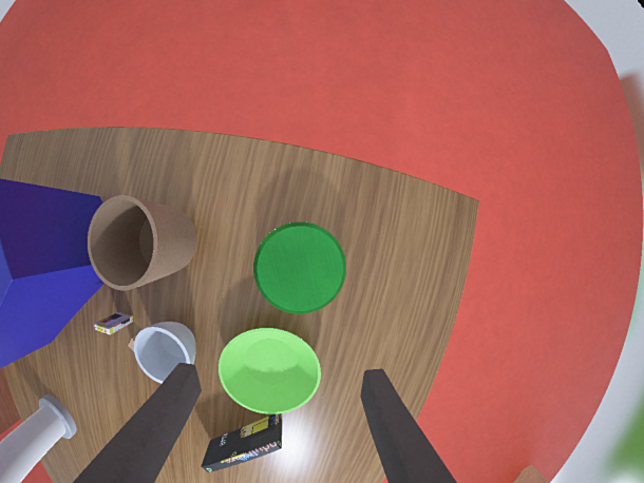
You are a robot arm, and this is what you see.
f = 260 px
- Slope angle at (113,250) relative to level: 89 degrees
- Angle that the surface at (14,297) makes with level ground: 90 degrees
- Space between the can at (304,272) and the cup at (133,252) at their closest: 6.7 cm
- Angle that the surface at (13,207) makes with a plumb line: 0 degrees
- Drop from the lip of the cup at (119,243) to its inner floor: 8.1 cm
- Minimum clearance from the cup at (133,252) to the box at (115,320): 6.8 cm
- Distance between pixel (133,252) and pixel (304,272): 17.9 cm
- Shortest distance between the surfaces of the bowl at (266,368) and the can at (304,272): 1.8 cm
